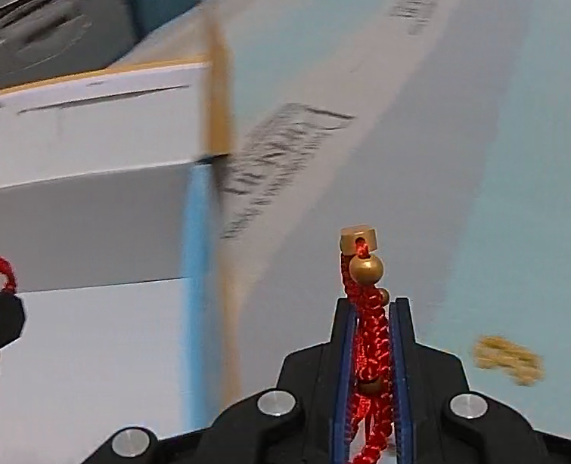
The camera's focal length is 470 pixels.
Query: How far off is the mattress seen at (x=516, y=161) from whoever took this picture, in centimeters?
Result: That's 48.6 centimeters.
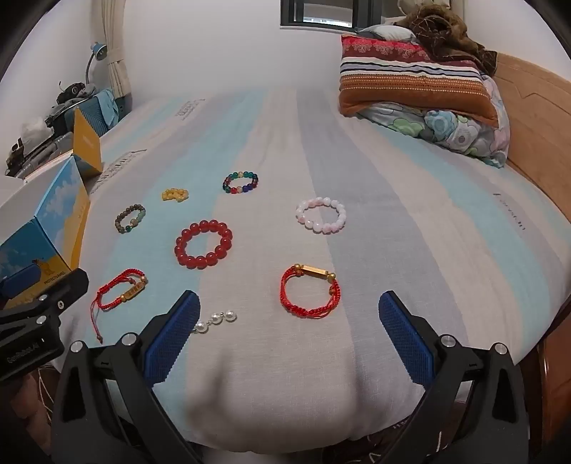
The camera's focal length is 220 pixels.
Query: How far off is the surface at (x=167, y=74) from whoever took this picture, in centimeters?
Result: That's 88.9 centimeters.
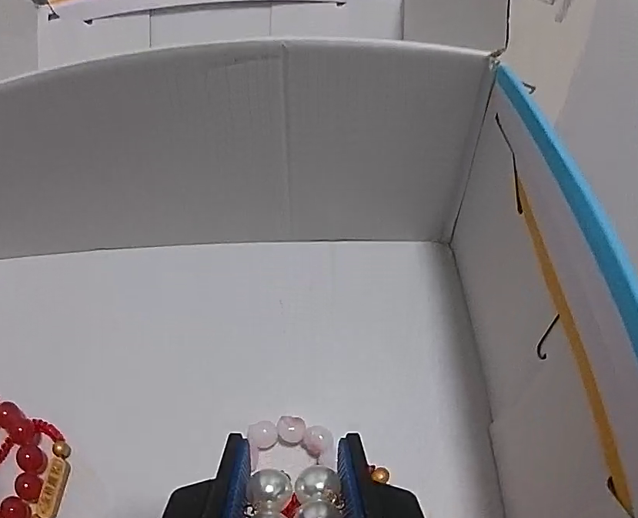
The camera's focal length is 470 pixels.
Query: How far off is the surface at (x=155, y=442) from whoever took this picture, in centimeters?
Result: That's 19.0 centimeters.
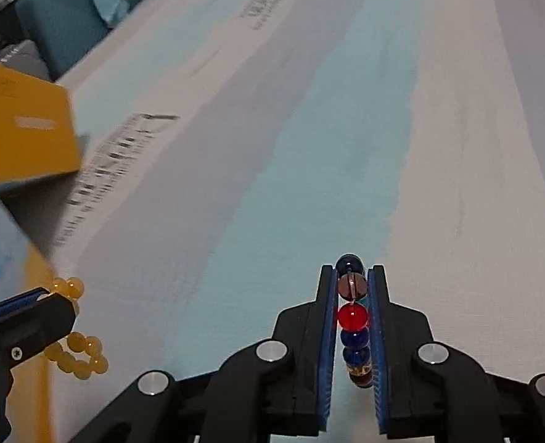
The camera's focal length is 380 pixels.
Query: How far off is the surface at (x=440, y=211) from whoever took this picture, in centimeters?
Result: That's 31.1 centimeters.
